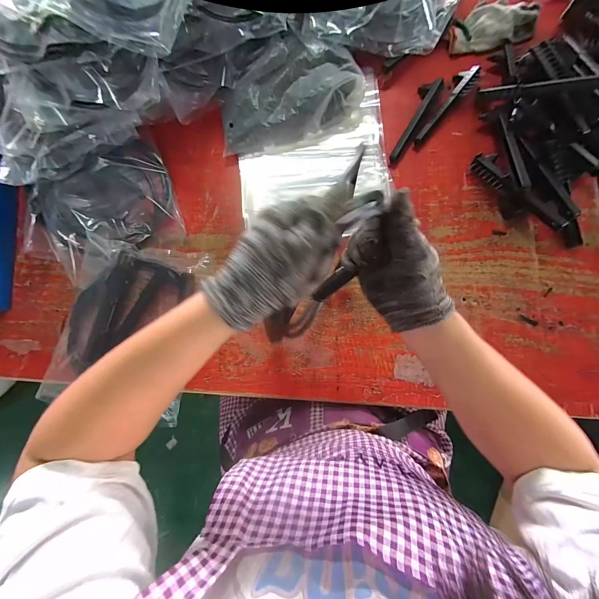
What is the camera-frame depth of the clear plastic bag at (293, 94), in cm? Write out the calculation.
Opposite edges: (226, 95), (364, 94)
True size parallel to the image plane ~ 26.3 cm
Size in pixels = sqrt((364 - 226)**2 + (95 - 94)**2) = 138 px
Focal length ~ 270 px
Distance = focal length * true size / size in pixels = 270 * 26.3 / 138 = 51.5 cm
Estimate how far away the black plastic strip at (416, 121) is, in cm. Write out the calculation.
Opposite edges: (441, 78), (390, 165)
True size parallel to the image plane ~ 18.8 cm
Size in pixels = sqrt((441 - 390)**2 + (165 - 78)**2) = 101 px
Distance = focal length * true size / size in pixels = 270 * 18.8 / 101 = 50.3 cm
